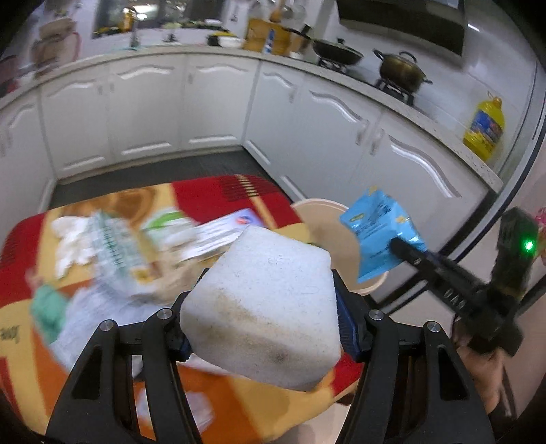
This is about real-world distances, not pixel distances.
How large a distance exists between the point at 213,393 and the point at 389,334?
0.588 feet

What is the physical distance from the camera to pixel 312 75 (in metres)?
0.78

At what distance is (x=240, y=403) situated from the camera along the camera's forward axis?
5.77 inches

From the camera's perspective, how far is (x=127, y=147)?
1.02m

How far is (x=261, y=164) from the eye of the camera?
1.34m

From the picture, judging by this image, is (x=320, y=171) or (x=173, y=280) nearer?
(x=173, y=280)

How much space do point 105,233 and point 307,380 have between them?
0.741ft

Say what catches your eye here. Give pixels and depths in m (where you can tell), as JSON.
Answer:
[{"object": "yellow oil bottle", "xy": [483, 130]}, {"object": "white foam block", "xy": [263, 307], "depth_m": 0.073}, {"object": "stove", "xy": [394, 91], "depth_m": 0.695}, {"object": "colourful tablecloth", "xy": [212, 191], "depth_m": 0.346}, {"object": "blue bag", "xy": [379, 239], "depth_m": 0.203}]

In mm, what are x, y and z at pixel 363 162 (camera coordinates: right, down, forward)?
(355, -233, 719)

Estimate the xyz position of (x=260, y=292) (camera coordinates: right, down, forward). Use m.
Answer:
(-0.004, 0.027, 0.079)

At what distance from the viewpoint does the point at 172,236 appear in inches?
8.67

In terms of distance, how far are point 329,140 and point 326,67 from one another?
1.421 feet

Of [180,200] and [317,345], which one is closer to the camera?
[317,345]

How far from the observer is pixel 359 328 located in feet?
0.23

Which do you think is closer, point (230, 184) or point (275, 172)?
point (230, 184)

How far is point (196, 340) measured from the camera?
0.07m

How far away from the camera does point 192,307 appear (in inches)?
2.68

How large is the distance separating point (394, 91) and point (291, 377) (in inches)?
42.34
